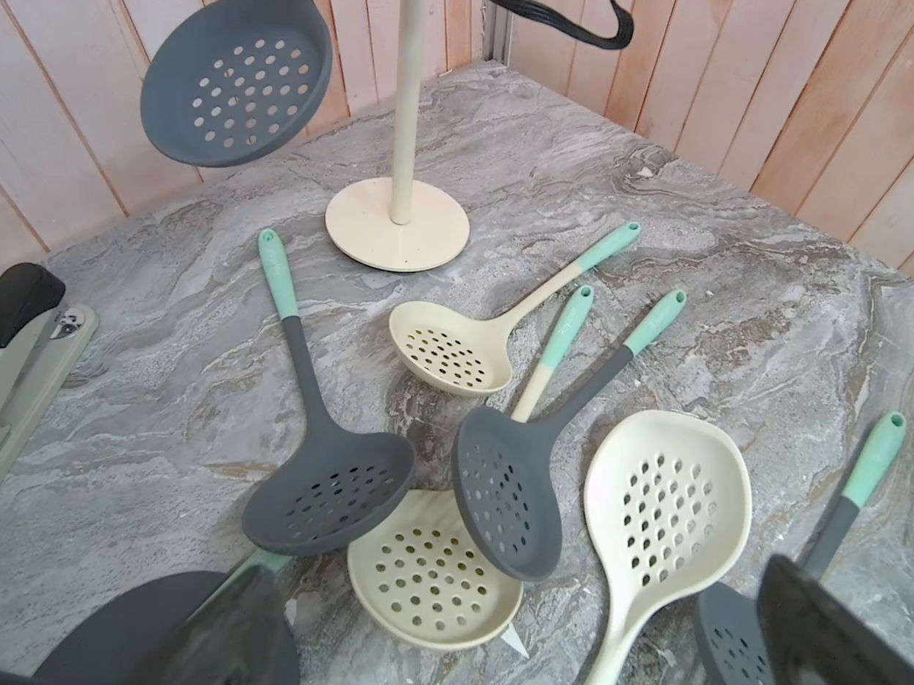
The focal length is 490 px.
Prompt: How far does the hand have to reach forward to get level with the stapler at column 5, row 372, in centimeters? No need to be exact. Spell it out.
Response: twenty centimetres

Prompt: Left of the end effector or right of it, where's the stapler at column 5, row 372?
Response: left

